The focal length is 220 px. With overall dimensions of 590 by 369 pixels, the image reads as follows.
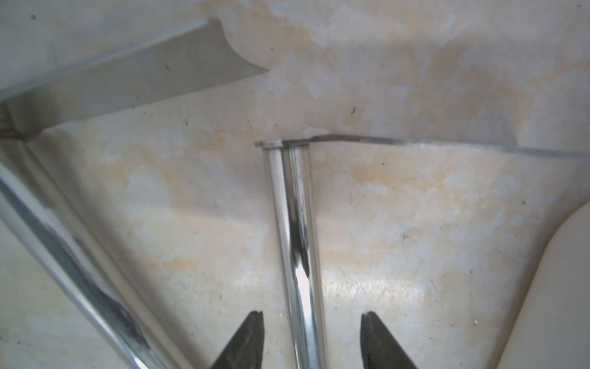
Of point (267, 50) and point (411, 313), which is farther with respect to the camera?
point (411, 313)

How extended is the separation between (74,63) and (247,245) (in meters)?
0.12

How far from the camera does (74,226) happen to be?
0.11m

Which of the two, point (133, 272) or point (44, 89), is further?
point (133, 272)

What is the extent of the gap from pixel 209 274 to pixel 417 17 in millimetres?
173

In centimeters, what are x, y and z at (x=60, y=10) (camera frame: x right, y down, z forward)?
(-10.6, -7.4, 10.7)

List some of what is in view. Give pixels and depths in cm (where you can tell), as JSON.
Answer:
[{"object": "worktop", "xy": [426, 223], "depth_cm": 12.9}, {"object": "small hoe", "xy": [295, 223]}]

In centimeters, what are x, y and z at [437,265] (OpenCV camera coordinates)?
(9.1, 4.9, 13.5)

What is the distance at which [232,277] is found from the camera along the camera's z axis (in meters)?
0.14

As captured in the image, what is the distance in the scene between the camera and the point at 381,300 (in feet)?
0.47

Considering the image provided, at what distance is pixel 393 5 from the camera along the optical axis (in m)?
0.10

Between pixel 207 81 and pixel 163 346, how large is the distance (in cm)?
14.1

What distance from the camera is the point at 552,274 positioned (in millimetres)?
126

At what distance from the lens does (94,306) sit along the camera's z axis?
0.371 feet

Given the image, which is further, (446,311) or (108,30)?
(446,311)

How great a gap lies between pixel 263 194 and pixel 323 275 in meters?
0.06

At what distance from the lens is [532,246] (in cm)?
13.1

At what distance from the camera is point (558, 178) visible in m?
0.12
